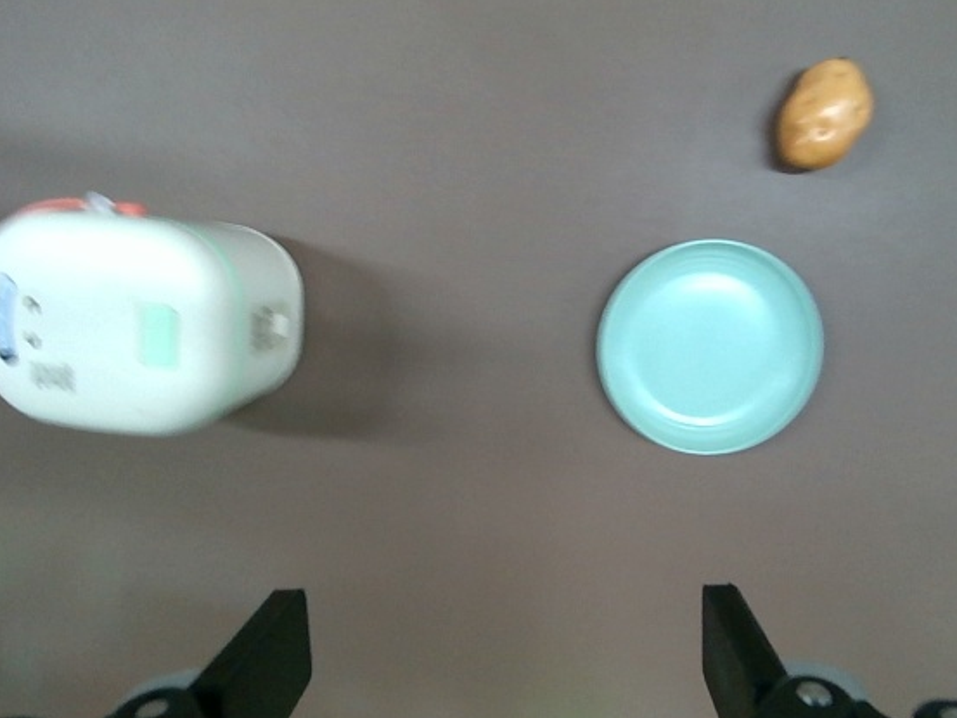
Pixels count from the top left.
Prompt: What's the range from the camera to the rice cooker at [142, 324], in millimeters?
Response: Approximately 457 millimeters

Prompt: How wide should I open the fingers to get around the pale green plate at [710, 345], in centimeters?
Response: Approximately 20.5 centimeters

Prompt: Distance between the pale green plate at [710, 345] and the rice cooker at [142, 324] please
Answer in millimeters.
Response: Approximately 452 millimeters

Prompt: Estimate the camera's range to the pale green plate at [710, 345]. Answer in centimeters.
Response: Approximately 60.8 centimeters

